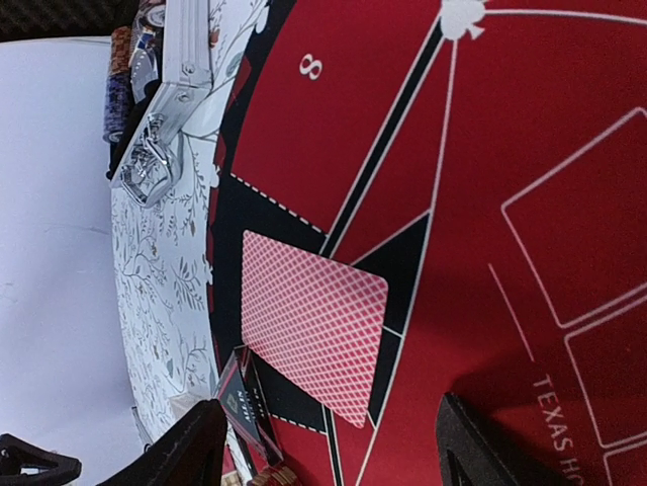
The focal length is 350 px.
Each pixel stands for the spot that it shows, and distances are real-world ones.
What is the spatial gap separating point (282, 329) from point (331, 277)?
4.3cm

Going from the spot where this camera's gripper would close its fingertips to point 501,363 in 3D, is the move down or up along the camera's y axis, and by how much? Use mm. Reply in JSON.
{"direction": "up", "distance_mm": 19}

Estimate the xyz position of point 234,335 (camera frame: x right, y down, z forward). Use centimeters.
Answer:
(-5.2, 5.4, 18.8)

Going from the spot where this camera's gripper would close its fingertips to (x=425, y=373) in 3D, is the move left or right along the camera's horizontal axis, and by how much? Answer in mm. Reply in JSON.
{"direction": "right", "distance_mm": 30}

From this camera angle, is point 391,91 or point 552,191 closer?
point 552,191

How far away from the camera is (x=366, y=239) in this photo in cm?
11.4

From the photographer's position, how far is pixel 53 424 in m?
0.467

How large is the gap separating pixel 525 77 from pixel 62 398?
778mm

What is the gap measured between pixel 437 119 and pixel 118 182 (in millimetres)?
321

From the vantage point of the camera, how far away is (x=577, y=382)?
0.066 meters

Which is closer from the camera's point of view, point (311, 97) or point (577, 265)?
point (577, 265)

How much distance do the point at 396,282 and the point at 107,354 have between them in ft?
2.182

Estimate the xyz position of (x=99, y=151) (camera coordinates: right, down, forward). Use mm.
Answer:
(-398, -158, 505)

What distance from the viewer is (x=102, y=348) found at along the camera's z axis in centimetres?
54.6

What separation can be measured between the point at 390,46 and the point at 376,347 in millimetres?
101

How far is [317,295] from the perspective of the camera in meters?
0.133

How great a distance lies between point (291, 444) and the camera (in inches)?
6.22

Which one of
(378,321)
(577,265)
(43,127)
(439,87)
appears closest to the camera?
(577,265)

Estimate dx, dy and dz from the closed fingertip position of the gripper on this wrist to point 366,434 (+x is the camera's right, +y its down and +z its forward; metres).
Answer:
(0.015, 0.023, 0.026)

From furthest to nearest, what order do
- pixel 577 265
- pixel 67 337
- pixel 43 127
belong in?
1. pixel 67 337
2. pixel 43 127
3. pixel 577 265

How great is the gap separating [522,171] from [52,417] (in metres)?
0.792

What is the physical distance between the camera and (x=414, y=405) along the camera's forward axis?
0.103 metres

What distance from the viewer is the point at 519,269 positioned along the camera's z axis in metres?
0.078

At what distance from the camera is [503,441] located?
6.2 cm

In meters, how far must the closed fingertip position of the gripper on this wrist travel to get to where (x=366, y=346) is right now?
0.031

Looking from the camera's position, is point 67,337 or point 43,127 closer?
point 43,127

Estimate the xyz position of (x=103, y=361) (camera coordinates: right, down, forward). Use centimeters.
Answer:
(-43.3, 23.5, 55.0)
